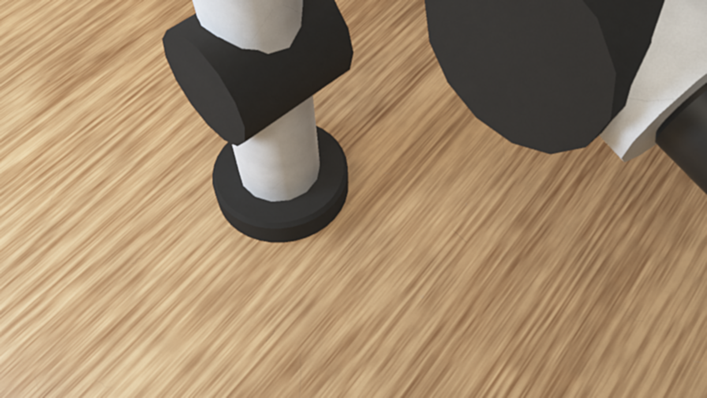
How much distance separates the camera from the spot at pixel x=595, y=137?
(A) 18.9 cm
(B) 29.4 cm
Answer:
B
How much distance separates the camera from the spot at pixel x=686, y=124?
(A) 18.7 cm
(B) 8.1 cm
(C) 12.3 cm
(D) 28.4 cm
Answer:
D
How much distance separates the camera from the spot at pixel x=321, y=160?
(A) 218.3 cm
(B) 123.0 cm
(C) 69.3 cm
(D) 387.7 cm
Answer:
C
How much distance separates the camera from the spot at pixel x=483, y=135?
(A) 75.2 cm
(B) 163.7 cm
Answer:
A
